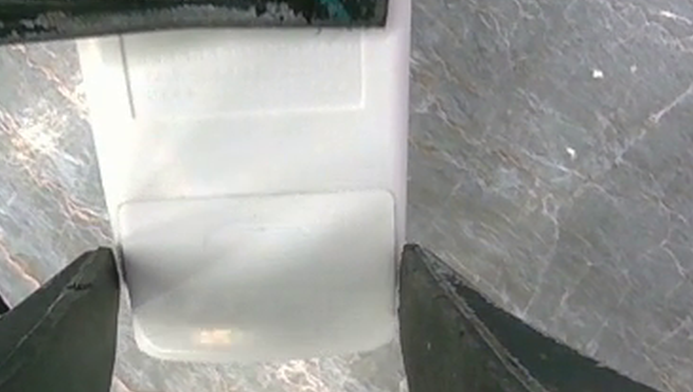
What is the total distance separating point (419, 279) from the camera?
130mm

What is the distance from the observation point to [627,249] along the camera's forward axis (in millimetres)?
278

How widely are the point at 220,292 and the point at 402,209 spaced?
36mm

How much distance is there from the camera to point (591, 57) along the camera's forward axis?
0.269 meters

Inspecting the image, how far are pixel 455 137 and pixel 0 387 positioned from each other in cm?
21.1

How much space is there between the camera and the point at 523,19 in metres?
0.269

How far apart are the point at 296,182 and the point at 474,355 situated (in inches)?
2.01

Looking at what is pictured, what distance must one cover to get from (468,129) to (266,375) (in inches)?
4.42

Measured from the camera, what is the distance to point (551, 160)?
0.275 metres

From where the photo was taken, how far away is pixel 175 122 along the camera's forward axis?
5.17 inches

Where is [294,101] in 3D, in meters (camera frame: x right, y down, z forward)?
(-0.009, -0.015, 0.131)

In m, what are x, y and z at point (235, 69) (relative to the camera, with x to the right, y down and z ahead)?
(-0.018, -0.020, 0.127)

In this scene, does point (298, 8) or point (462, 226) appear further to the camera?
point (462, 226)

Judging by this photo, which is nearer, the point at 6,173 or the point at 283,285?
the point at 283,285

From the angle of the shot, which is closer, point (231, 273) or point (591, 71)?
point (231, 273)

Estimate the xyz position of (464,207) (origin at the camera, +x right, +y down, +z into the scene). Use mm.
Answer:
(39, 4, 280)

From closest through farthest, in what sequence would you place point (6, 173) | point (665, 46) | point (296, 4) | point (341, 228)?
point (296, 4) < point (341, 228) < point (665, 46) < point (6, 173)

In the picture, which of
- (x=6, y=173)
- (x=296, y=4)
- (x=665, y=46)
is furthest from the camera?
(x=6, y=173)

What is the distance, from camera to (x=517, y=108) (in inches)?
10.76

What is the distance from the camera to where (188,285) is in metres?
0.146

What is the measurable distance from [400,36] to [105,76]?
47 mm

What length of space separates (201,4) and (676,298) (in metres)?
0.218

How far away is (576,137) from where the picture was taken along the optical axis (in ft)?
0.897
